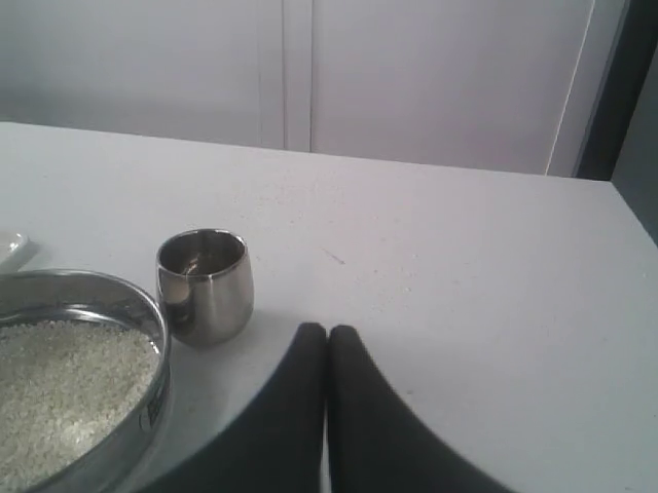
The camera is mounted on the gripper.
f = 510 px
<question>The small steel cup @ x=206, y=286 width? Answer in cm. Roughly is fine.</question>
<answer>8 cm</answer>
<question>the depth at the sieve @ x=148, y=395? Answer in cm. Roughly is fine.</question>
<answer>31 cm</answer>
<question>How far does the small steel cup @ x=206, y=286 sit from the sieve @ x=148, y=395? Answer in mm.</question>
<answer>94 mm</answer>
